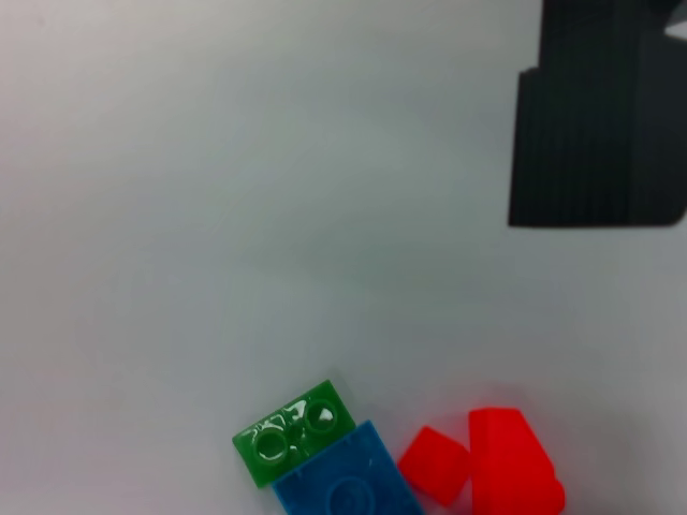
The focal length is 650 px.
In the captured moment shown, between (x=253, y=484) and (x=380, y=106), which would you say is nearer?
(x=253, y=484)

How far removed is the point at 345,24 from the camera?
0.226 meters

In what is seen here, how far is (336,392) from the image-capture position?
193 millimetres

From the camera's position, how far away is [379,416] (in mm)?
193

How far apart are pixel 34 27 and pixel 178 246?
0.086 meters

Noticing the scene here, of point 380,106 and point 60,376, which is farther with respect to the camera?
point 380,106

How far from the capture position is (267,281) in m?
0.199

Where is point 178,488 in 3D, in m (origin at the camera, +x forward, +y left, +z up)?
(0.181, 0.047, -0.063)

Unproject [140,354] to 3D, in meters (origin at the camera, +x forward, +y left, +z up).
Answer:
(0.189, 0.061, -0.027)

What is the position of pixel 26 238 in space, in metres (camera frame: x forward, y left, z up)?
(0.193, 0.095, 0.006)

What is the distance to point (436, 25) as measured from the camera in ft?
0.756

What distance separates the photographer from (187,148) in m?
0.206

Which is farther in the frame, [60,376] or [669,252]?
[669,252]

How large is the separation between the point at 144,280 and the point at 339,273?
0.059m

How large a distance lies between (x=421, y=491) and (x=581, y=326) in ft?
0.241

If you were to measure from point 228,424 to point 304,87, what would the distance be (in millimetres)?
111

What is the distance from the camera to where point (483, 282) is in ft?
0.684

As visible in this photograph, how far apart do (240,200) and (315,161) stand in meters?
0.027

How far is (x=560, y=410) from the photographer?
201 millimetres

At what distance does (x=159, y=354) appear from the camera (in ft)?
0.622

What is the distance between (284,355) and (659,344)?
0.120 meters
